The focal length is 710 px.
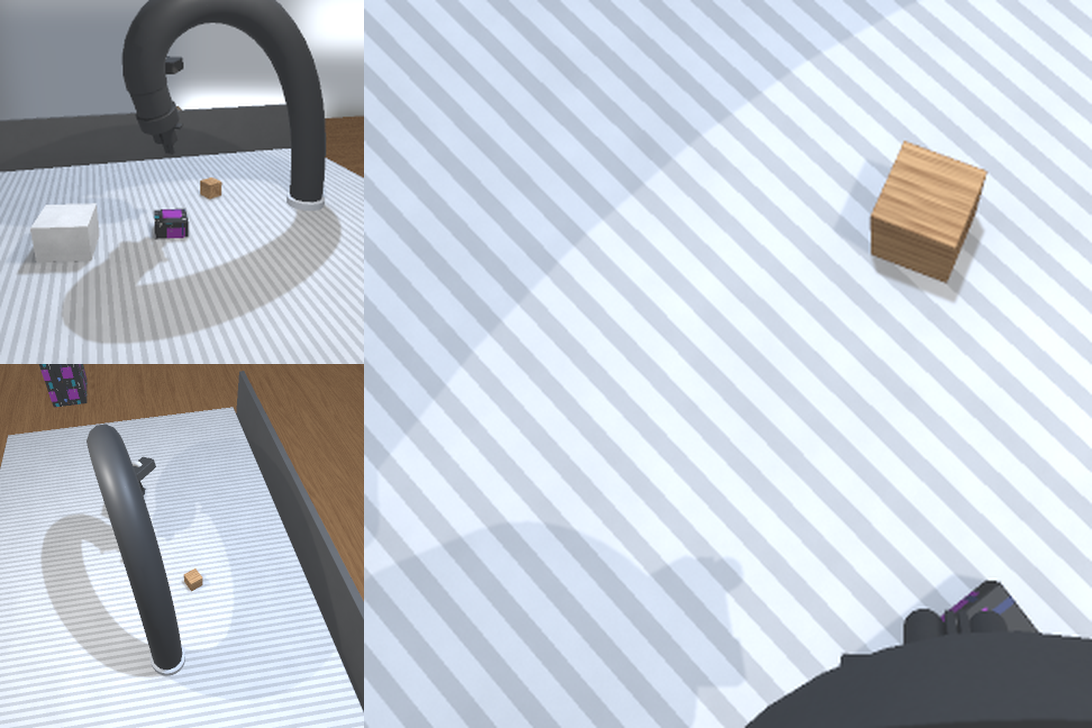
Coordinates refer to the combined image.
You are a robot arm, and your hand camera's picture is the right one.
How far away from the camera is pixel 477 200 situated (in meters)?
0.397

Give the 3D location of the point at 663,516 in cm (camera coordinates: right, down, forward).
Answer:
(-2.6, 7.1, 33.1)

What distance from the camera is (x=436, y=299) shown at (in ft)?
1.265

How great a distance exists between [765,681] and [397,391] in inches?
8.68

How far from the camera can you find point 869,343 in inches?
13.16

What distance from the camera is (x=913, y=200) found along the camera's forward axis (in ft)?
1.008

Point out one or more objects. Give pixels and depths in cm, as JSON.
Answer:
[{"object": "cube", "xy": [925, 211], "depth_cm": 30.5}]

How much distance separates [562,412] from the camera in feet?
1.167

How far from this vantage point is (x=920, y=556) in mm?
302

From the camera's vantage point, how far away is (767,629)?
30.7 centimetres

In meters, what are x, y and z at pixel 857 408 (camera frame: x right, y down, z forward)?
(0.062, 0.021, 0.327)

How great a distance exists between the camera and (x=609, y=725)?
311mm
